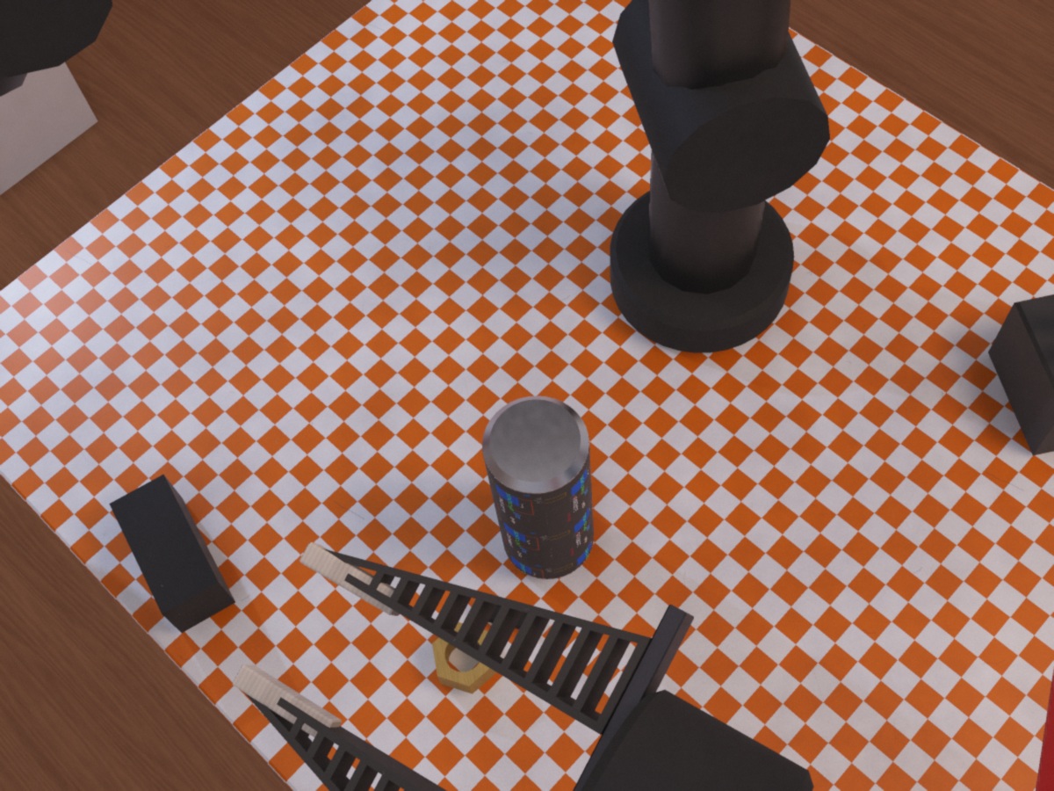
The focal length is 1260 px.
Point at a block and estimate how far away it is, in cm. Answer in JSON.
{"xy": [171, 554], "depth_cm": 71.2}
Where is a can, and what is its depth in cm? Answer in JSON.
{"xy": [541, 485], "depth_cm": 61.1}
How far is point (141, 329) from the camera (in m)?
0.825
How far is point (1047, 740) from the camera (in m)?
0.215
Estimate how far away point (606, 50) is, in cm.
90.9
